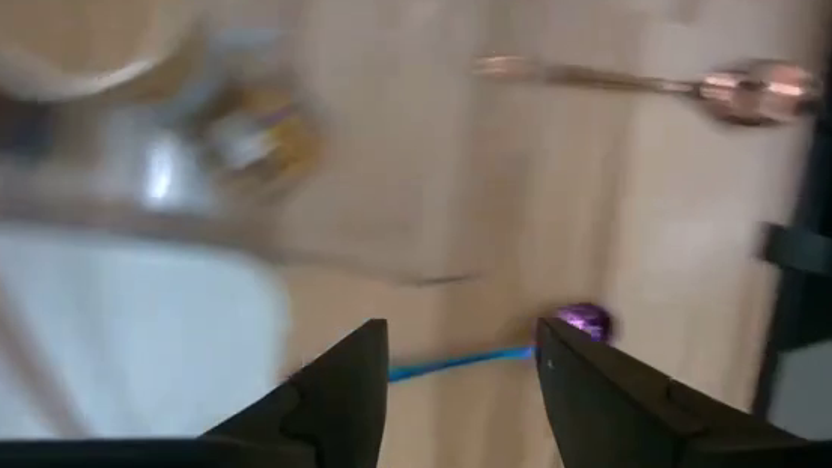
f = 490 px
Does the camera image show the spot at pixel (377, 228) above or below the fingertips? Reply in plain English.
In the camera image, the spot at pixel (377, 228) is above the fingertips.

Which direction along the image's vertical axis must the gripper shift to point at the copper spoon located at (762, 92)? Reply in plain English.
Up, as the camera sees it.

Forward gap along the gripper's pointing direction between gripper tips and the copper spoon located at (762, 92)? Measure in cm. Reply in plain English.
Around 22.2 centimeters forward.

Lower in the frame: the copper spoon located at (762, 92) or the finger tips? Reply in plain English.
In the frame, the finger tips appear lower than the copper spoon located at (762, 92).

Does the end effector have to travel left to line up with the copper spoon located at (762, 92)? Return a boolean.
False

